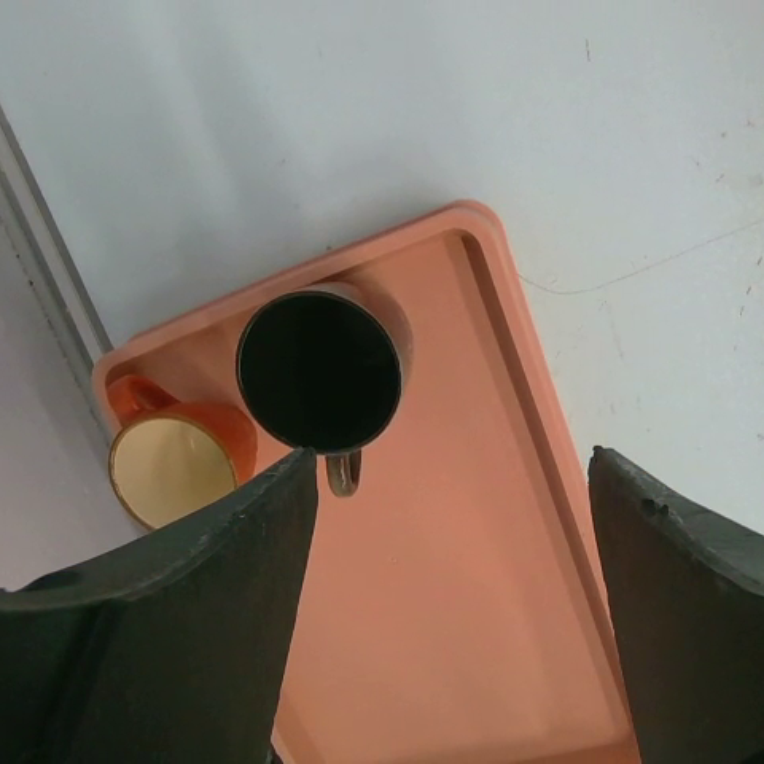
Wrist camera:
Q1. To back off from the orange mug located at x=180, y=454, should the gripper head left or right in the camera's view?
A1. right

Q2. Turning the picture 90 degrees clockwise into portrait, which half would hold the orange mug, the bottom or top?
A2. top

